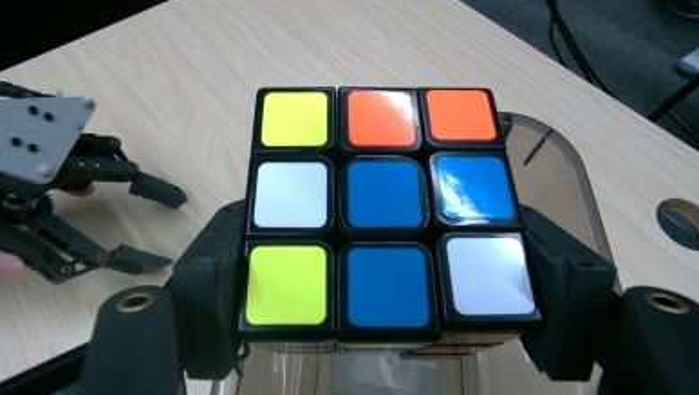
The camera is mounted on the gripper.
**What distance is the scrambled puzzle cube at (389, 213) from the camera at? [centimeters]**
8.1

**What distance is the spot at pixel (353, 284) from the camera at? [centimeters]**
7.4

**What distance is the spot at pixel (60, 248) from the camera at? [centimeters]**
24.3

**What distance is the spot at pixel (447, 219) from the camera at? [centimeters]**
8.1

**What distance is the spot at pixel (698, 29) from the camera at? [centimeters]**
153.0

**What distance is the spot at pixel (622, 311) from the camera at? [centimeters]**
6.5

